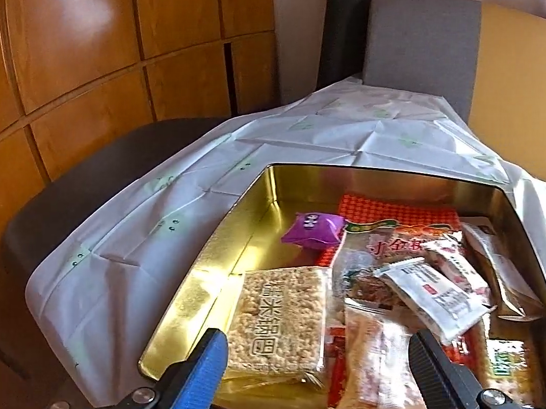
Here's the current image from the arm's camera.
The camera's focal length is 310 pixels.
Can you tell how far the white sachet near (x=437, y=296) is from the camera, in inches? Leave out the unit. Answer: 7.9
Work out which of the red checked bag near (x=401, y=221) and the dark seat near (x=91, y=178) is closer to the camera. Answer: red checked bag
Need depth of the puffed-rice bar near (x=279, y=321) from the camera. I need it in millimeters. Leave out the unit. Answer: 219
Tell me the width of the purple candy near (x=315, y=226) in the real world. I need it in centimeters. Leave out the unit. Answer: 4.7
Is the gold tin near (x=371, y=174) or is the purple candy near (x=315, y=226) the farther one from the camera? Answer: gold tin
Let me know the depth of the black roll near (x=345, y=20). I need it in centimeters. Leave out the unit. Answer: 90.9
